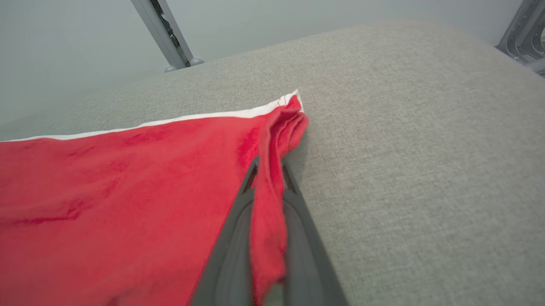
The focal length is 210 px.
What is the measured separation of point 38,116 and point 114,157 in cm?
28.1

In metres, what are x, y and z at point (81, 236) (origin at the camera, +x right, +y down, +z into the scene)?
(-0.123, 0.056, 0.130)

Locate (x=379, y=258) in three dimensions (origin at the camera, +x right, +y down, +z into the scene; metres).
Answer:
(0.057, 0.057, 0.108)

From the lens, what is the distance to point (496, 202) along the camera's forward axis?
11.2cm

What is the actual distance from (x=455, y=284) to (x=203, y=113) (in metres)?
0.22

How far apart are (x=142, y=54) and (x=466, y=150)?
2.232 feet

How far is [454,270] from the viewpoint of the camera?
0.10 meters

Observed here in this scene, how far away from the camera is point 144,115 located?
0.754 feet

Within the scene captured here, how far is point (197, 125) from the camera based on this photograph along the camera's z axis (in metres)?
0.18

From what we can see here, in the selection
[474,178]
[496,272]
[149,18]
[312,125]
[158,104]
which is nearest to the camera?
[496,272]

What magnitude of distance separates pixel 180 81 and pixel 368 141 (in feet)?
0.80

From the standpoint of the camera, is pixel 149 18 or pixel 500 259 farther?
pixel 149 18

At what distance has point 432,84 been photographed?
0.18 m

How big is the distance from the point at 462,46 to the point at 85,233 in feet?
1.24

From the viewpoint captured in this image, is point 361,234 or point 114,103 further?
point 114,103

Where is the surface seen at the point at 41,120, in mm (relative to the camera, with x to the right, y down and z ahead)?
(-342, -44, 292)

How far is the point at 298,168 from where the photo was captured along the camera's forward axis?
149 millimetres

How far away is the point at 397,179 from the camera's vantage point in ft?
0.43

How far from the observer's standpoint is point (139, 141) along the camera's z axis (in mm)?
181

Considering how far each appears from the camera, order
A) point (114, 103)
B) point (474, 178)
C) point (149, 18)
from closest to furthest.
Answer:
point (474, 178)
point (114, 103)
point (149, 18)

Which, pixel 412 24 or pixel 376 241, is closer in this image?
pixel 376 241

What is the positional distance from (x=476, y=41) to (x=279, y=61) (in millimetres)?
220

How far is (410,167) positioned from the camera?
13.6 centimetres
